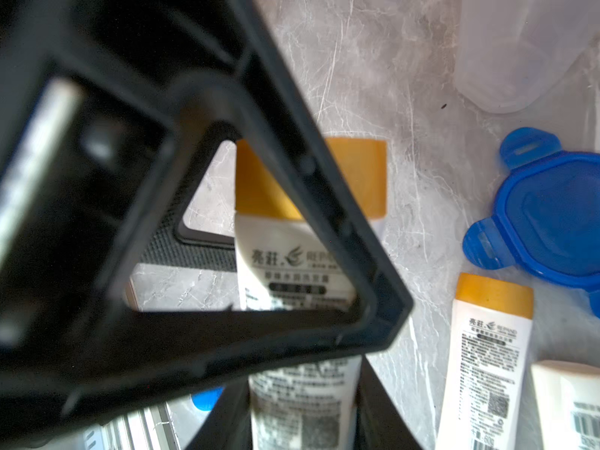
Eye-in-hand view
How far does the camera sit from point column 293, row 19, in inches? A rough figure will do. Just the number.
12
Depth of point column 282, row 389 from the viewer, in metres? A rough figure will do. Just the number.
0.07
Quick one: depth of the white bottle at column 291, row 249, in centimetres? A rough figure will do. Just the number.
6
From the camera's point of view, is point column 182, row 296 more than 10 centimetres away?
Yes.
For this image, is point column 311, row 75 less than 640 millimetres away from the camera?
Yes.
